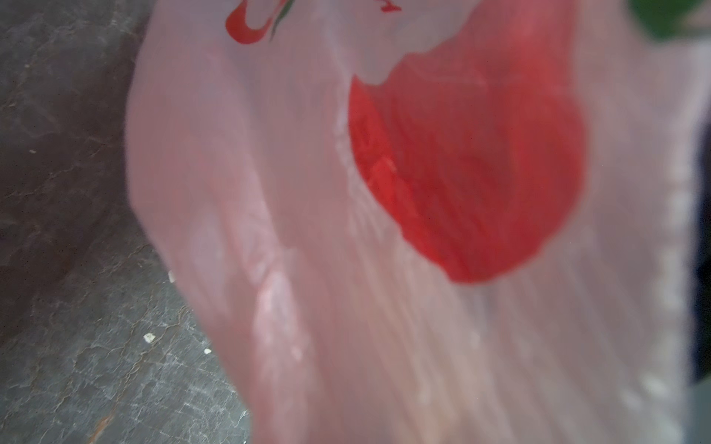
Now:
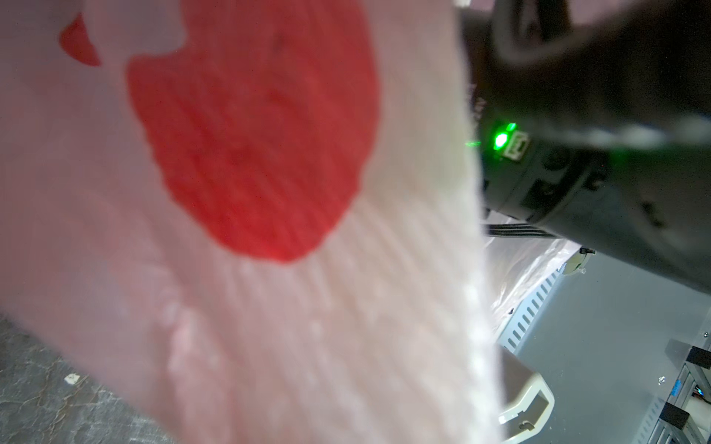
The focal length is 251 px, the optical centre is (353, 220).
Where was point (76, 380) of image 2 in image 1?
[152, 340]
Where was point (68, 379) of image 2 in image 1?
[146, 337]
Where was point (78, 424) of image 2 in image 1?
[147, 379]
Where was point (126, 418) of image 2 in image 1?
[184, 383]
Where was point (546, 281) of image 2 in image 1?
hidden
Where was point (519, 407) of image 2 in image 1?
out of view
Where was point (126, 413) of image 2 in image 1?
[185, 378]
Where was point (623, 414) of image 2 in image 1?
out of view
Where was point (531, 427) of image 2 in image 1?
out of view
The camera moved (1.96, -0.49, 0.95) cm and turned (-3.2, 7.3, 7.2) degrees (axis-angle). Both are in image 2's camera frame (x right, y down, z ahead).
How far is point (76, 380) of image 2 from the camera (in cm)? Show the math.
In image 1: (152, 340)
Lens distortion: small, but non-square pixels can throw off triangulation
Depth ≈ 17.1 cm
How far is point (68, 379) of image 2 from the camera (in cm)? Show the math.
In image 1: (146, 337)
Lens distortion: small, but non-square pixels can throw off triangulation
Depth ≈ 16.9 cm
